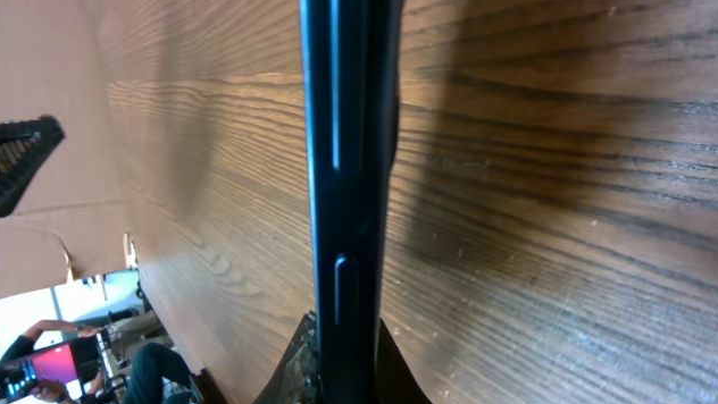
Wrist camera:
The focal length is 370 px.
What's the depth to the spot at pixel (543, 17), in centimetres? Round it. 11 centimetres.
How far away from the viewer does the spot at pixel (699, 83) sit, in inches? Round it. 3 inches.
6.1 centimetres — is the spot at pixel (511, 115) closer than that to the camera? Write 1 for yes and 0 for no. 0
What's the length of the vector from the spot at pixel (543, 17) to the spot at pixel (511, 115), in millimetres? 29 millimetres.
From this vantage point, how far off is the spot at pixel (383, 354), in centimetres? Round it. 7 centimetres.
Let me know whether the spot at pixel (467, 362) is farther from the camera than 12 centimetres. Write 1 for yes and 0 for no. 1
